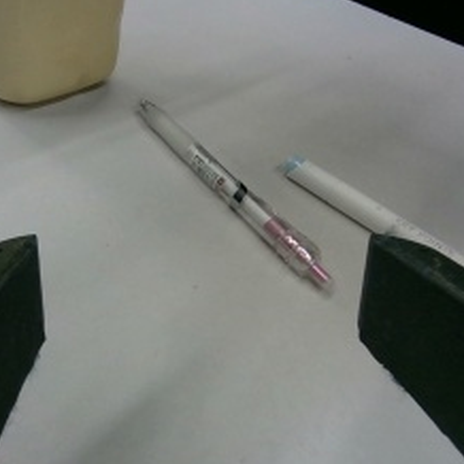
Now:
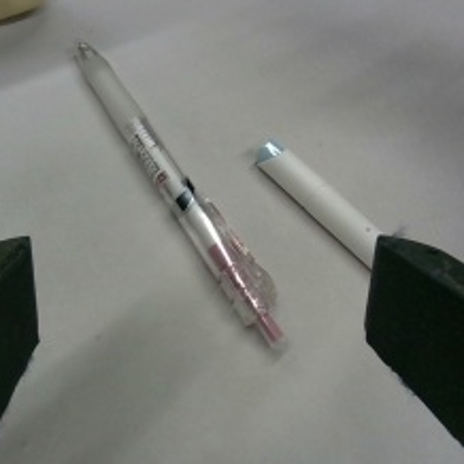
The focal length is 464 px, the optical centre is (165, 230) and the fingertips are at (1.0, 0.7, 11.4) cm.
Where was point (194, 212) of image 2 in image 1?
[248, 203]
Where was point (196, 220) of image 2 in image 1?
[250, 208]
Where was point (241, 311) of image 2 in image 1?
[295, 265]
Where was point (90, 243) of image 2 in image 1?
[175, 228]
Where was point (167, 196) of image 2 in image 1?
[225, 196]
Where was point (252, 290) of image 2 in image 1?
[303, 247]
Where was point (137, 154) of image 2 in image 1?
[197, 169]
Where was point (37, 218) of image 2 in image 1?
[134, 213]
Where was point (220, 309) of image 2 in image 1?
[277, 266]
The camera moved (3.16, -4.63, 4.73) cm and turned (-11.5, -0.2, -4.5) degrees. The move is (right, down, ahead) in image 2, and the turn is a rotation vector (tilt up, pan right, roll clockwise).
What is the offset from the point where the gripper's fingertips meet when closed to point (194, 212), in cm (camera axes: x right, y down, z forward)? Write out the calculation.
In image 1: (248, 203)
Lens distortion: small
Without the rotation = (248, 203) rotated by (11.5, 0.2, 4.5) degrees = (258, 114)
Disparity in y = 114 - 212 = -98 px
Pixels from centre = 114 - 230 = -116 px
Depth = (focal length * move down - pixels from centre * move ahead) / disparity = (464 * (-4.63) - (-116) * 4.73) / (-98) = (-2148.32 - (-548.68)) / (-98) = -1599.64 / (-98) = 16.3 cm
Right of the camera = (x - centre x) * depth / focal length = (194 - 165) * 16.3 / 464 = 1.0 cm
Down from the camera = (y - centre y) * depth / focal length = (212 - 230) * 16.3 / 464 = -0.6 cm
Offset = (right, down, depth) - fingertips = (1.0, -0.6, 16.3) - (1.0, 0.7, 11.4) = (0.0, -1.3, 4.9) cm
Between the fingers? no
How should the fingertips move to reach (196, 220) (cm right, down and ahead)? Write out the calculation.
In image 1: (250, 208)
Lens distortion: small
Without the rotation = (250, 208) rotated by (11.5, 0.2, 4.5) degrees = (259, 120)
Disparity in y = 120 - 220 = -100 px
Pixels from centre = 120 - 230 = -110 px
Depth = (focal length * move down - pixels from centre * move ahead) / disparity = (464 * (-4.63) - (-110) * 4.73) / (-100) = (-2148.32 - (-520.3)) / (-100) = -1628.02 / (-100) = 16.3 cm
Right of the camera = (x - centre x) * depth / focal length = (196 - 165) * 16.3 / 464 = 1.1 cm
Down from the camera = (y - centre y) * depth / focal length = (220 - 230) * 16.3 / 464 = -0.4 cm
Offset = (right, down, depth) - fingertips = (1.1, -0.4, 16.3) - (1.0, 0.7, 11.4) = (0.1, -1.1, 4.9) cm
Between the fingers? no
